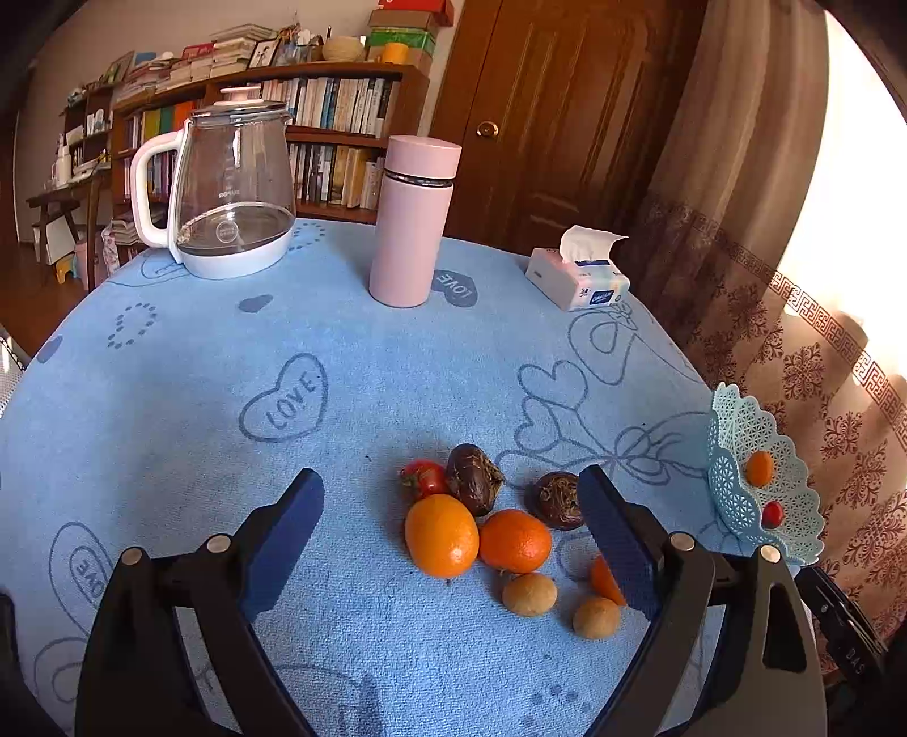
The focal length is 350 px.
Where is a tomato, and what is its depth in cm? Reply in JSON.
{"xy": [423, 477], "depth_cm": 18.0}
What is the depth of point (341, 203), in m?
1.060
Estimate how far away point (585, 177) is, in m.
1.047
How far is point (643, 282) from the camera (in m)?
0.889
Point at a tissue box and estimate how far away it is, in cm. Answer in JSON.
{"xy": [574, 285], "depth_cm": 38.8}
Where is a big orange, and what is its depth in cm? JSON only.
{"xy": [442, 533], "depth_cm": 15.1}
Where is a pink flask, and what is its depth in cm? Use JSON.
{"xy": [420, 167], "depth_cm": 24.3}
